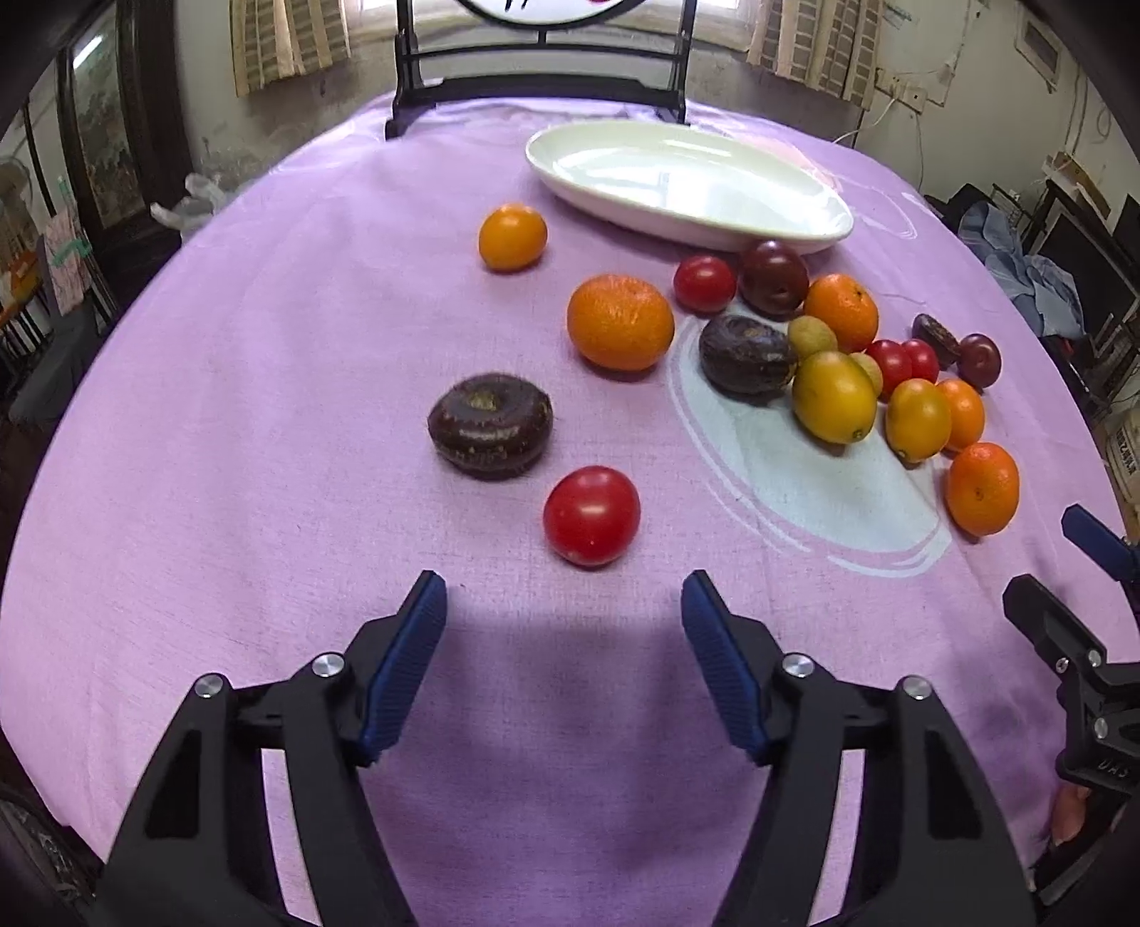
the red tomato at <592, 516>, width Answer: 2.7 cm.
Along the viewing direction, how far away is the small orange fruit at <512, 237>? Answer: 20.1 cm.
From where this photo was taken, how far away is the dark wrinkled fruit at <489, 426>? Answer: 13.9 cm.
